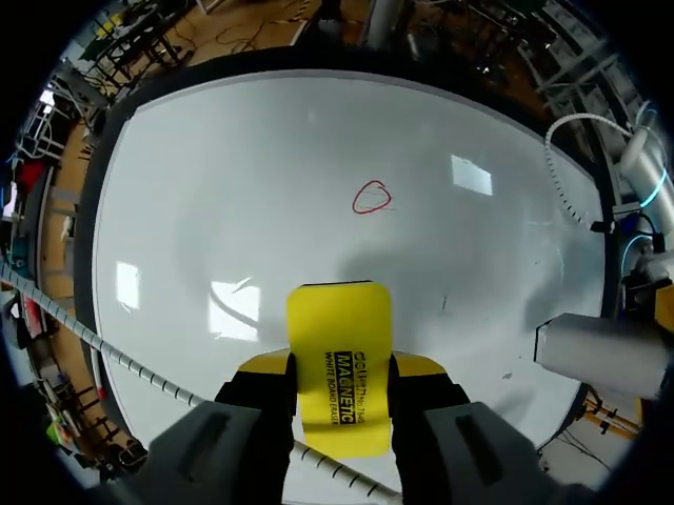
**Question:** Work out how far the yellow rectangular whiteboard eraser located at <339, 315> is from the camera's viewpoint. Reply in plain English.
**Answer:** The yellow rectangular whiteboard eraser located at <339, 315> sits about 9.3 cm away.

**Question:** Please determine how far apart pixel <519, 308> and the yellow rectangular whiteboard eraser located at <339, 315> are. Reply in plain English.
**Answer:** Roughly 21.9 cm.

**Question:** As seen in the photo, which lies farther from the camera: pixel <361, 225> or pixel <344, 326>? Reply in plain English.
**Answer:** Pixel <361, 225> is deeper.

**Question:** distance from pixel <377, 443> to pixel <260, 168>? Reply in plain English.
**Answer:** 21.8 cm

**Question:** Quick check: how far is pixel <206, 246> from pixel <442, 136>? Reply in plain English.
**Answer:** Straight line: 25.0 cm.

**Question:** How long would a straight line from pixel <361, 225> to pixel <344, 326> be? Reply in plain English.
**Answer:** My estimate is 10.3 cm.

**Question:** Compare the depth of pixel <519, 308> and pixel <377, 443>. Which is farther? Reply in plain English.
**Answer:** Pixel <519, 308> is further.

